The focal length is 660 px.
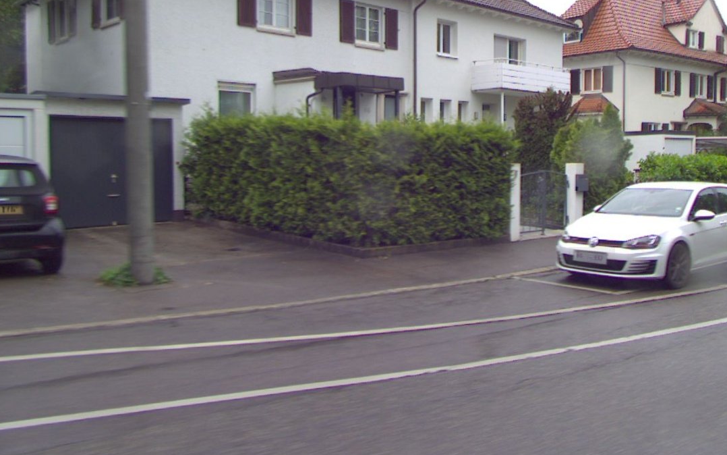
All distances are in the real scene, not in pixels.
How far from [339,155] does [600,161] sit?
6.83 meters

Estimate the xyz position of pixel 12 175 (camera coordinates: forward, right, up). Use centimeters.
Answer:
(891, -458, 67)

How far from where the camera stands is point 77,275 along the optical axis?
347 inches

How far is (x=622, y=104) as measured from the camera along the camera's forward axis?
107ft

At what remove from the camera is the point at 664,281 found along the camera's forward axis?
9.11 meters

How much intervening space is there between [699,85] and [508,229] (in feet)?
98.5

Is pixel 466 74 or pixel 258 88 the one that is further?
pixel 466 74

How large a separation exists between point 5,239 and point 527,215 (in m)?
11.1

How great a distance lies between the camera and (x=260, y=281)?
28.5 ft

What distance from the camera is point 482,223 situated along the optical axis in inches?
510

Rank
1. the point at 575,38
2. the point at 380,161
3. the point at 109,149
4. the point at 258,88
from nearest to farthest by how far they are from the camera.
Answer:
1. the point at 380,161
2. the point at 109,149
3. the point at 258,88
4. the point at 575,38

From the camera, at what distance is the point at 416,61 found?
22.8 metres

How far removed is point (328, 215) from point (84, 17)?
1211cm

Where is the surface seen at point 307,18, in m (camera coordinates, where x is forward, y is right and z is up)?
(19.79, -1.68, 6.07)

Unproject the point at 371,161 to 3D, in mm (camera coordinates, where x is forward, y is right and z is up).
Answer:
(11211, 154, 1091)

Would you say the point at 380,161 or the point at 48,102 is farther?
the point at 48,102

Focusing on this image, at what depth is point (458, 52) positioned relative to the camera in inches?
951

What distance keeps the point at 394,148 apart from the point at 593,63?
86.0 feet

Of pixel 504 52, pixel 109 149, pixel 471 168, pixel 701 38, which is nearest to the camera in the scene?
pixel 471 168

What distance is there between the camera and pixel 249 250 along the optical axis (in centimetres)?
1121

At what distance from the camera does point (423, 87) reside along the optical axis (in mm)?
23144

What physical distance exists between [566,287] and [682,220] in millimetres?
1964

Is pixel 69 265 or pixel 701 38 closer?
pixel 69 265
